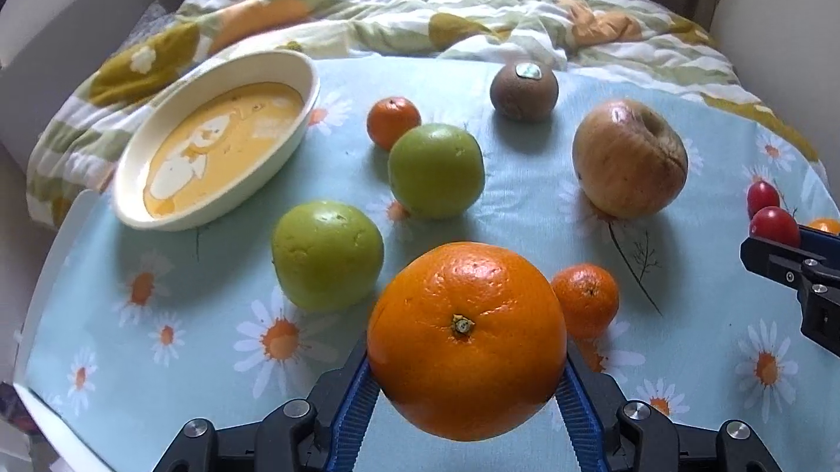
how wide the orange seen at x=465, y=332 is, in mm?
53 mm.

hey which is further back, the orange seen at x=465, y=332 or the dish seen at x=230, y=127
The dish.

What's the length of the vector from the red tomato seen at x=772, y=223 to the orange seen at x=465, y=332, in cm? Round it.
17 cm.

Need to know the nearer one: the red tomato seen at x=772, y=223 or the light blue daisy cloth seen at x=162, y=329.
The red tomato.

